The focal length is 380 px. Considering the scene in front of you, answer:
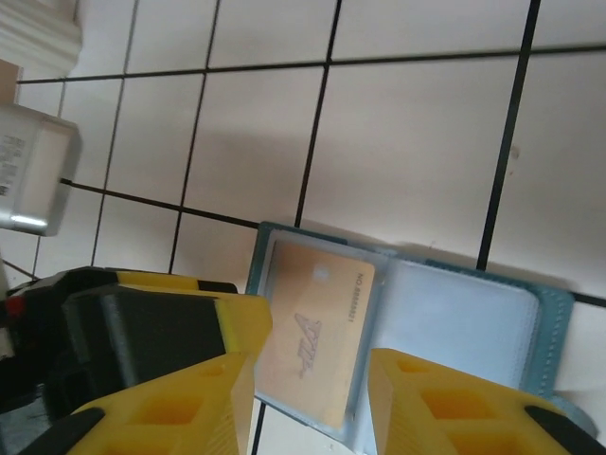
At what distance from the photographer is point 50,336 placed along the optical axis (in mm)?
130

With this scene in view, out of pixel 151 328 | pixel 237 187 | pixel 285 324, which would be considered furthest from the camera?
pixel 237 187

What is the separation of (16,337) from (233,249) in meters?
0.129

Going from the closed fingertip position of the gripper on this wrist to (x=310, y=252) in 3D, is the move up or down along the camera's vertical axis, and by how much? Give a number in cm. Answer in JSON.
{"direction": "up", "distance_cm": 2.3}

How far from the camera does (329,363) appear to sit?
0.190 metres

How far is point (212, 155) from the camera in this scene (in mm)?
256

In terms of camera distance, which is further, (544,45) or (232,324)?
(544,45)

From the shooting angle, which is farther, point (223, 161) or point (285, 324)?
point (223, 161)

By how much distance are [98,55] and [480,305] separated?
0.375m

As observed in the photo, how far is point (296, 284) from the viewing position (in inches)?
7.96

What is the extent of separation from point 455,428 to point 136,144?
1.009 feet

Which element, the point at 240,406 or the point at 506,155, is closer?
the point at 240,406

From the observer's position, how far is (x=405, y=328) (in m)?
0.172

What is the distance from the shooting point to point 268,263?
0.704 ft

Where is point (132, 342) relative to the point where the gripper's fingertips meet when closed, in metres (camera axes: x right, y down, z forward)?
(-0.056, 0.001, 0.025)

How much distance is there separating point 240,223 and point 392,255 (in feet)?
0.336

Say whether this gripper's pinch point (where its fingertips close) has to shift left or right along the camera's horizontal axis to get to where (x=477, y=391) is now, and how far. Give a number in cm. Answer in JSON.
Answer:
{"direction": "right", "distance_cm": 3.0}

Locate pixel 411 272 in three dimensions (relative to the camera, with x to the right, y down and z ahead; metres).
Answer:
(0.050, 0.019, 0.173)

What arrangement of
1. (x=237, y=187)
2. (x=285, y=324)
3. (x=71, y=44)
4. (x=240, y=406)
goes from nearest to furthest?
1. (x=240, y=406)
2. (x=285, y=324)
3. (x=237, y=187)
4. (x=71, y=44)

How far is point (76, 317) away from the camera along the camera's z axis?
11.5 centimetres

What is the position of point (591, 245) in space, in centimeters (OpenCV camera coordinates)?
(11.4, 0.6, 14.6)

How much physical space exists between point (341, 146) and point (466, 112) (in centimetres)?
6.5

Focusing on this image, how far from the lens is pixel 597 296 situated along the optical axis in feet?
0.473

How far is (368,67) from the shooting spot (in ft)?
0.657

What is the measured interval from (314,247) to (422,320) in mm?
65

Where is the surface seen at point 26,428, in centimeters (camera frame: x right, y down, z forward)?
(-8.0, 5.7, 10.7)

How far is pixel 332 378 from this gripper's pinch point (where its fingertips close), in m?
0.104
